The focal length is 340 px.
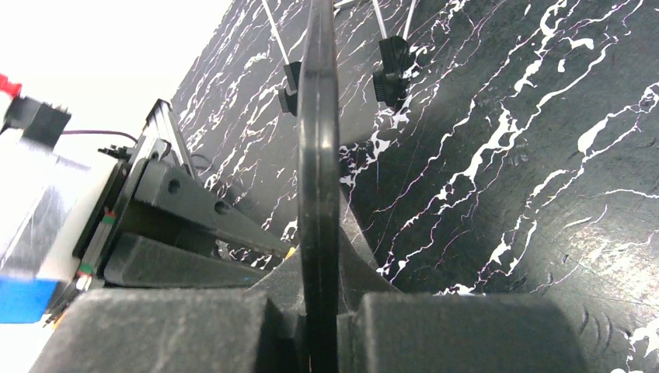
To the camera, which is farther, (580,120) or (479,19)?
(479,19)

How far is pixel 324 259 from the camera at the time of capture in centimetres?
6.5

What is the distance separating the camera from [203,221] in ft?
0.599

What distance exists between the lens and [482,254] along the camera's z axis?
252 millimetres

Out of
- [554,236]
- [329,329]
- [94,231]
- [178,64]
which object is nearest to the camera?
[329,329]

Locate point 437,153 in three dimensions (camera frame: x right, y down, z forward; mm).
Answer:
(96, -33, 303)

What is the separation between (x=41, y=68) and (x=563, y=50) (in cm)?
88.3

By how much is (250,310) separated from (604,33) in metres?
0.323

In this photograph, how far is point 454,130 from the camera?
298 millimetres

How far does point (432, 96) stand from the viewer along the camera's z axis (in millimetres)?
324

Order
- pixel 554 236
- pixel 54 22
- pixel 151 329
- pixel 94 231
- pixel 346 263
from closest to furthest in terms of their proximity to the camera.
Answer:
1. pixel 151 329
2. pixel 346 263
3. pixel 94 231
4. pixel 554 236
5. pixel 54 22

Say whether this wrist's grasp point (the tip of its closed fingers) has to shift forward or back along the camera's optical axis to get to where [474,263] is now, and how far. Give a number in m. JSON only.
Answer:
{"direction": "forward", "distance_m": 0.104}

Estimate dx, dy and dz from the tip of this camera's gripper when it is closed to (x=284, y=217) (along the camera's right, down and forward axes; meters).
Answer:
(-0.048, 0.015, 0.259)

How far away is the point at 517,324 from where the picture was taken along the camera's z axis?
0.033 metres

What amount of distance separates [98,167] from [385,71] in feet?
0.911

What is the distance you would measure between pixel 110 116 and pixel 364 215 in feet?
2.448

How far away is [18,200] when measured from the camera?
10.3cm

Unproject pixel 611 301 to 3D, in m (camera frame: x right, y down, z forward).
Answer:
(0.167, 0.066, 0.198)

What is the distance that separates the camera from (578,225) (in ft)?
0.718

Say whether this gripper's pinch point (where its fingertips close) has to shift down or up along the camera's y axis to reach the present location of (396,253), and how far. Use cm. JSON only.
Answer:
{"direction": "down", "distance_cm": 3.9}

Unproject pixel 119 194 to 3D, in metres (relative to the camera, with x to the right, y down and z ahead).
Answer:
(-0.103, 0.002, 0.163)

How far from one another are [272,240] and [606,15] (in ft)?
0.959

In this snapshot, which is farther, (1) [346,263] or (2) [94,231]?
(2) [94,231]

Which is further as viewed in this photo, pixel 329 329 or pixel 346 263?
pixel 346 263

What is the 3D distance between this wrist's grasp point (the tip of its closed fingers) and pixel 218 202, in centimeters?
7.1

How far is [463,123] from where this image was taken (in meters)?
0.294

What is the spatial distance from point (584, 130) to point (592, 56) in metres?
0.059
